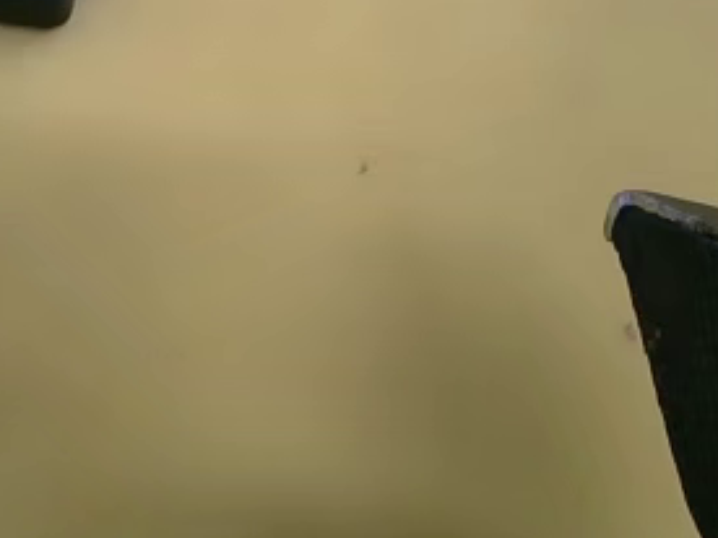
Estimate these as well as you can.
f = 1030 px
(1) Less than 30 centimeters from the camera: is that where pixel 87,27 is? (Y/N)
Solution: Y.
(2) Less than 4 centimeters from the camera: is that where pixel 703,419 is? (Y/N)
Solution: N.
(3) Less than 30 centimeters from the camera: is that where pixel 274,297 is? (Y/N)
Solution: Y.
(4) Less than 7 centimeters from the camera: is that where pixel 284,193 is? (Y/N)
Solution: N.
(5) Between pixel 274,297 and pixel 703,419, what's the distance? Tell me briefly.
Solution: It's about 5.8 centimeters.
(6) What is the direct line distance between pixel 284,193 and pixel 87,27? Tell me briefly.
Solution: That's roughly 4.6 centimeters.
